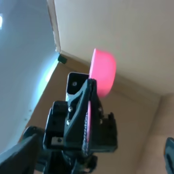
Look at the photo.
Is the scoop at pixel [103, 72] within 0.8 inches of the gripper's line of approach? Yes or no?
yes
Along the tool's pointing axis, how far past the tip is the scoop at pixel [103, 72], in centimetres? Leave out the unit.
10.4
